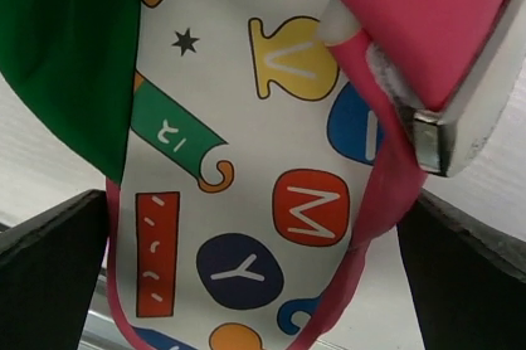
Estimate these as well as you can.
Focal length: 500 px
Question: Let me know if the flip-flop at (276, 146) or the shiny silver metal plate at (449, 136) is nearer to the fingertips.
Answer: The flip-flop.

